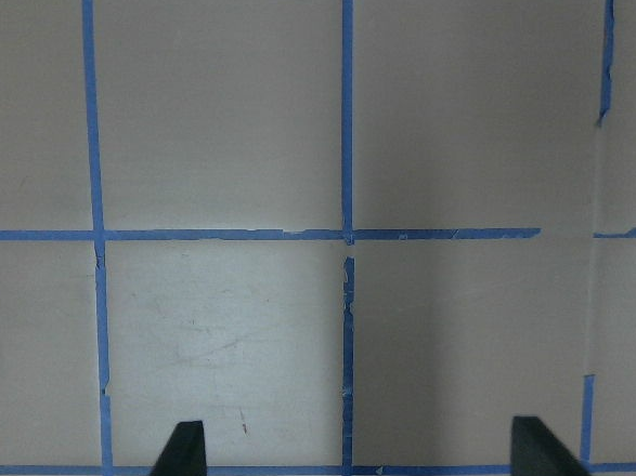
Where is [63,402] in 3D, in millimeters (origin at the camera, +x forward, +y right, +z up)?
(494, -253, -164)

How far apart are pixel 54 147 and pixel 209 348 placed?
242 mm

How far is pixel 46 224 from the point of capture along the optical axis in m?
0.480

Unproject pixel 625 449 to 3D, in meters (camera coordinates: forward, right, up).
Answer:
(0.506, 0.313, -0.215)

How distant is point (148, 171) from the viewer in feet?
1.569

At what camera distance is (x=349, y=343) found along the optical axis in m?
0.493

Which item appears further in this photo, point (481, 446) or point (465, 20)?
point (481, 446)

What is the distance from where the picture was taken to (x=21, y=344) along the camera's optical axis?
48.9cm

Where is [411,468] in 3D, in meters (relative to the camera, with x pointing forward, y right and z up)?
(0.504, 0.094, -0.234)

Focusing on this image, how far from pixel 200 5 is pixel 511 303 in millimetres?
409

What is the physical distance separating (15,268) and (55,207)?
0.239ft

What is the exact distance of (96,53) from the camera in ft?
1.539

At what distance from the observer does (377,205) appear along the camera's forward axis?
0.484 meters

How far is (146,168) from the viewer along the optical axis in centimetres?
47.8

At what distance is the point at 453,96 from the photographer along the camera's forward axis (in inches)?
18.78

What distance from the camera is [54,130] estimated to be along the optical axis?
474mm

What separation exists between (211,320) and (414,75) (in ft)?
0.999

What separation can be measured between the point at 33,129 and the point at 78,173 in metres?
0.059

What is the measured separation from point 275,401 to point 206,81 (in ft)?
1.040
